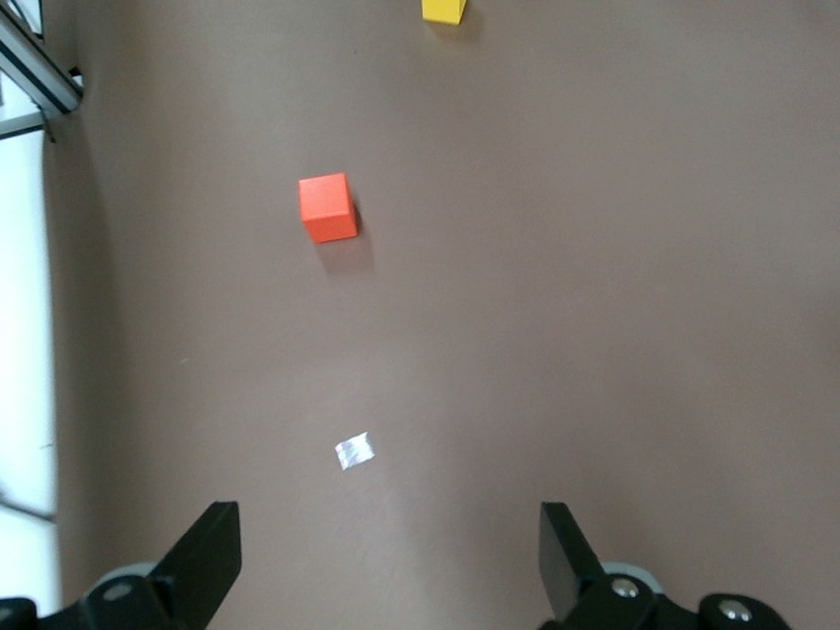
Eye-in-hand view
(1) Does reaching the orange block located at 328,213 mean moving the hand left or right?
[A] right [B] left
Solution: [B] left
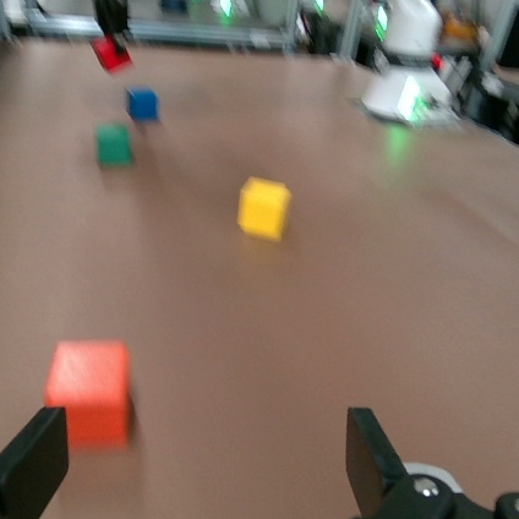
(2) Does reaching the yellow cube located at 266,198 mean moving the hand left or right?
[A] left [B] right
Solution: [B] right
